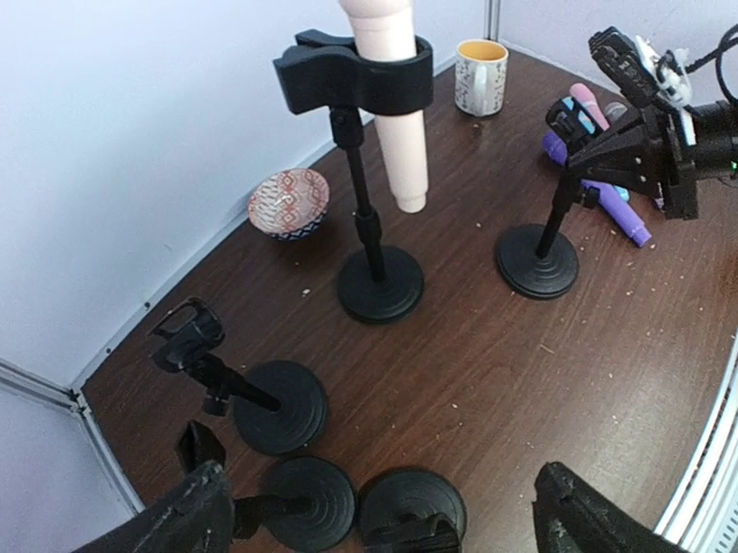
The answer for where the cream microphone is vertically in the image relative to the stand at (280, 409) is up.
In distance from the camera, the cream microphone compared with the stand at (280, 409) is closer.
Side of the gripper the stand at (280, 409) is on (as seen in the image): left
